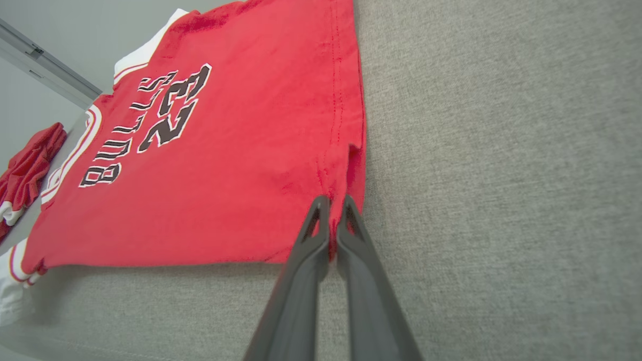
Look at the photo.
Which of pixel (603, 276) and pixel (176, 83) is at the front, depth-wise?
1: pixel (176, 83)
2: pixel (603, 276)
2
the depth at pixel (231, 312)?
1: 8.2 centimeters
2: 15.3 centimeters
2
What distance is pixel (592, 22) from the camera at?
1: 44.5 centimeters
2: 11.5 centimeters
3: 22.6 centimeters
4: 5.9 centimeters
2
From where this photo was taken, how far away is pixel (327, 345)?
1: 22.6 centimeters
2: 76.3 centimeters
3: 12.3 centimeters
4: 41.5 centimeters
3
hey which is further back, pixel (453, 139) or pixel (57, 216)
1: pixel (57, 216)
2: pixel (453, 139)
1
